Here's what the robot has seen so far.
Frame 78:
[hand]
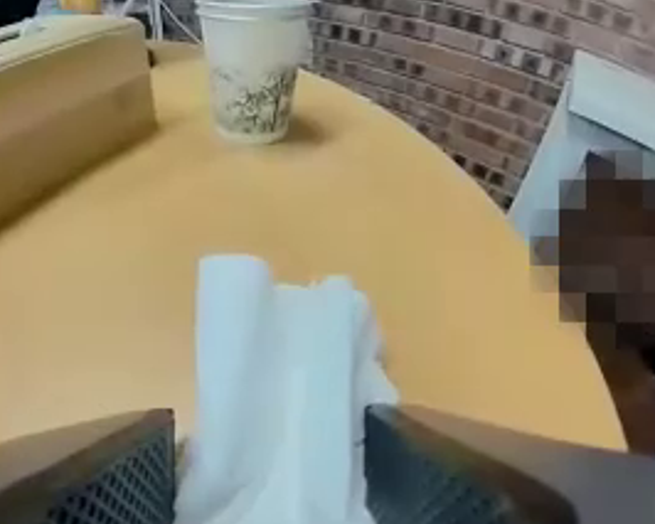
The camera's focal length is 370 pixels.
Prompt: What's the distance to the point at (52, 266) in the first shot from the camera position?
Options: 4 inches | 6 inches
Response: 6 inches

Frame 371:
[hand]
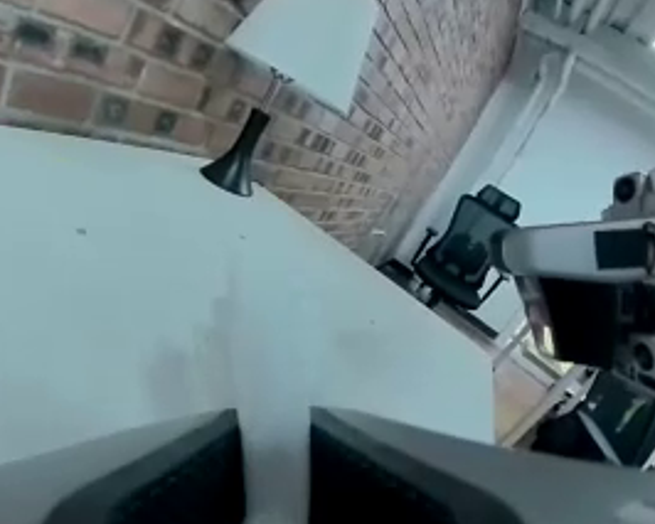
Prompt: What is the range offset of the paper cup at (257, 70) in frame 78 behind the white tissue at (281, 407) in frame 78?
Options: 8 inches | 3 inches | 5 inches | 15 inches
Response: 5 inches

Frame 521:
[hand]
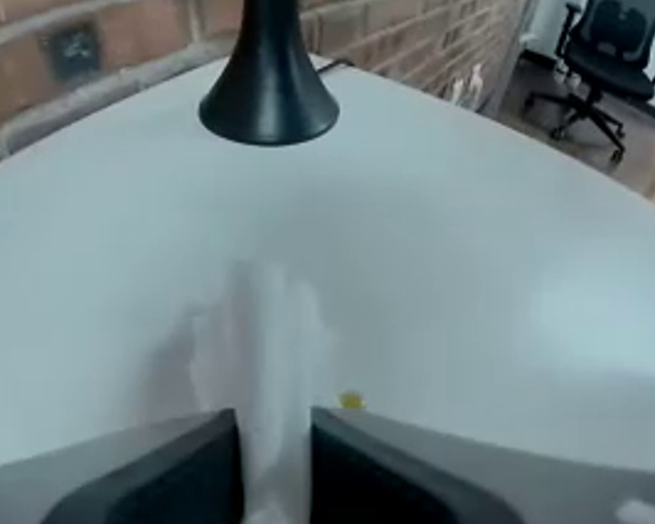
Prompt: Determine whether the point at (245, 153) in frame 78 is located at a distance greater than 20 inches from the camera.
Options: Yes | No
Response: No

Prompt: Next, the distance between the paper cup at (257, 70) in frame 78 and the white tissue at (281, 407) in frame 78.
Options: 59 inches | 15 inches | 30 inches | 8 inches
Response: 8 inches

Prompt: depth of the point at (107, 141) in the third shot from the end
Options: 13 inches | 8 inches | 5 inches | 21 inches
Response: 8 inches

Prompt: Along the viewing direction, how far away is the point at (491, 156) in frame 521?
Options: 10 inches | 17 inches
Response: 10 inches

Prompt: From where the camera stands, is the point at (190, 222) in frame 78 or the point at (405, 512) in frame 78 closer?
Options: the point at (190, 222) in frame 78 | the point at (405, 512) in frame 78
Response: the point at (405, 512) in frame 78

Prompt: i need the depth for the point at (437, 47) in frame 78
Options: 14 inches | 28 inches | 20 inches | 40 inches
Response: 40 inches

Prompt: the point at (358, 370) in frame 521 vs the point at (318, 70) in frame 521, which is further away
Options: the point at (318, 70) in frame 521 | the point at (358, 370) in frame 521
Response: the point at (318, 70) in frame 521

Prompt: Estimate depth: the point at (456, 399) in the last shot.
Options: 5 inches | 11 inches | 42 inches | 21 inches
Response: 5 inches

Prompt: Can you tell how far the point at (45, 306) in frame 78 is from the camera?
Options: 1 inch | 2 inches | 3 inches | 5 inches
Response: 5 inches

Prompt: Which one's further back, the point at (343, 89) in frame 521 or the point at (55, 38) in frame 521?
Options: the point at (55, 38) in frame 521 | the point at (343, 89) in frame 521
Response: the point at (343, 89) in frame 521

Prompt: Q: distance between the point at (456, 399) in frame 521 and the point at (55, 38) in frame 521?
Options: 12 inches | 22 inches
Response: 12 inches

